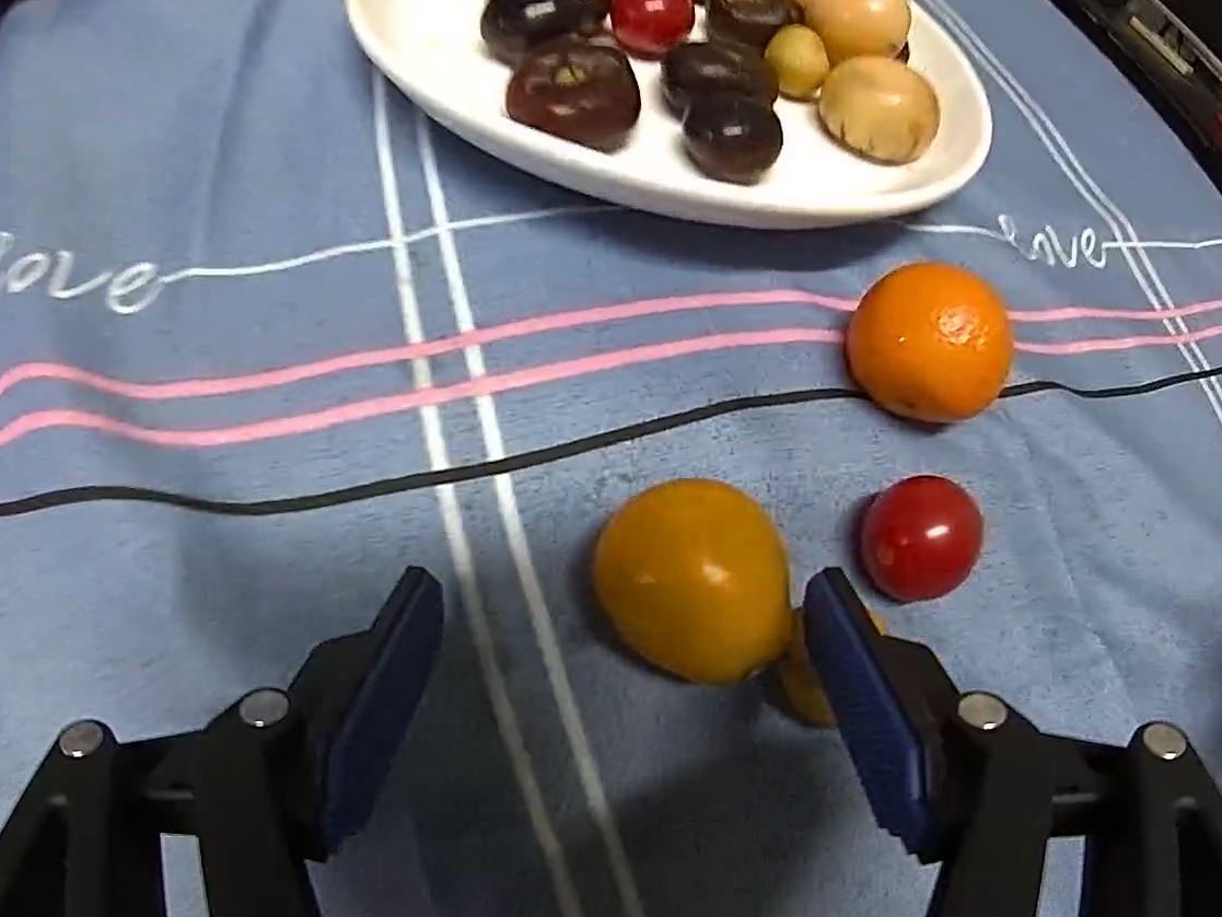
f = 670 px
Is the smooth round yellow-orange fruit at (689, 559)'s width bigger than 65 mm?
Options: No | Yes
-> No
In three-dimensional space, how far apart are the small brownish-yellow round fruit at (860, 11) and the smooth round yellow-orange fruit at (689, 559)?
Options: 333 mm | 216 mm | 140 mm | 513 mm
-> 216 mm
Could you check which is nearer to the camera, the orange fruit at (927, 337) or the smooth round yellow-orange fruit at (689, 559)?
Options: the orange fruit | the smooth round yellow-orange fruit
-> the smooth round yellow-orange fruit
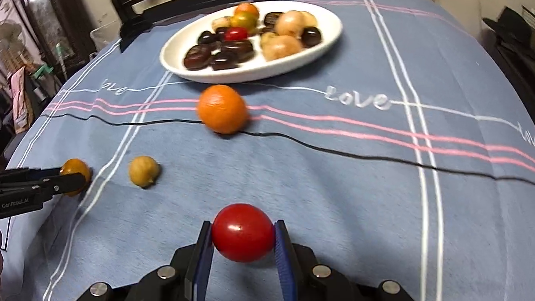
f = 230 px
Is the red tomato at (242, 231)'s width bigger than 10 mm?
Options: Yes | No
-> Yes
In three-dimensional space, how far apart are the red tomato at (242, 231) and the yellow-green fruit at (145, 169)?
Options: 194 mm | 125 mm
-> 125 mm
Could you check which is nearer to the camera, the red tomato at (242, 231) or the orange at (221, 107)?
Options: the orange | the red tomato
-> the red tomato
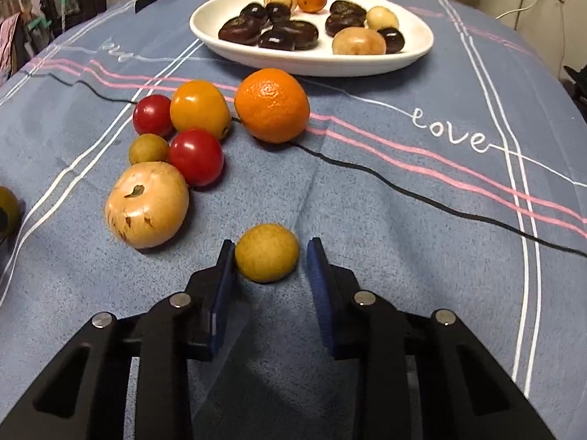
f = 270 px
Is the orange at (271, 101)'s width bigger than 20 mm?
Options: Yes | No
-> Yes
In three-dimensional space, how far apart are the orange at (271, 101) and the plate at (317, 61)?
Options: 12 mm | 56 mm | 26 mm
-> 56 mm
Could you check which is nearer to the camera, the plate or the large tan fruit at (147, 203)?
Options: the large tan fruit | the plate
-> the large tan fruit
